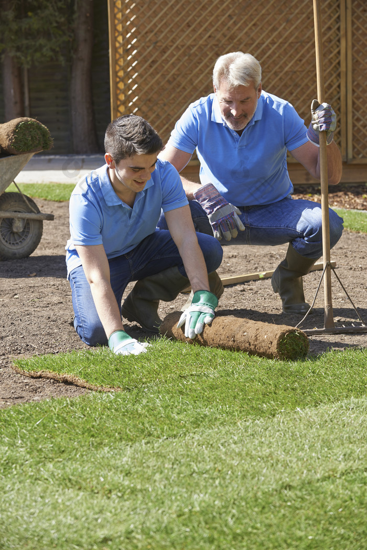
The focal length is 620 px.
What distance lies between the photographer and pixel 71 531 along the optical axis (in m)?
1.64

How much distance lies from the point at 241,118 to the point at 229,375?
1655mm

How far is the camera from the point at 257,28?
344 inches

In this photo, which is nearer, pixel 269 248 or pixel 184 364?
pixel 184 364

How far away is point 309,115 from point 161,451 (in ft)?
25.4

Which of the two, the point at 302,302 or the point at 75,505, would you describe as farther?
the point at 302,302

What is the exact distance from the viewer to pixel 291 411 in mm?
2318

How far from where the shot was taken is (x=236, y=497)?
1.76 metres

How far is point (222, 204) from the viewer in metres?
3.49

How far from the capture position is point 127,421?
7.40 ft

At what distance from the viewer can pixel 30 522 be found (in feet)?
5.51

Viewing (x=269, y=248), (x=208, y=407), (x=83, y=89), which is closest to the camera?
(x=208, y=407)

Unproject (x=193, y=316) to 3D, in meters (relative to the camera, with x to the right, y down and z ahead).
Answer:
(0.05, 0.21, 3.07)

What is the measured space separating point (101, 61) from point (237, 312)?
35.0ft

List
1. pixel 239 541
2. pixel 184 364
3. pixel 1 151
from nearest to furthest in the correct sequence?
pixel 239 541 < pixel 184 364 < pixel 1 151

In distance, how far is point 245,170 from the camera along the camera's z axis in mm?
3773

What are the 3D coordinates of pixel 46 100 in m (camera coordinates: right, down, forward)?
(-3.09, -3.93, 14.00)

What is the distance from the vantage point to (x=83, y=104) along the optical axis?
12805mm

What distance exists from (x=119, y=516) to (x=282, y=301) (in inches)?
94.8

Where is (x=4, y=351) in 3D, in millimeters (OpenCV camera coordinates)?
(-934, 398, 3246)

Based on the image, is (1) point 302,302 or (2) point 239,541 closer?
(2) point 239,541

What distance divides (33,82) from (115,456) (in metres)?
13.3

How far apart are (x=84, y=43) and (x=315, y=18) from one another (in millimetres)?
10057
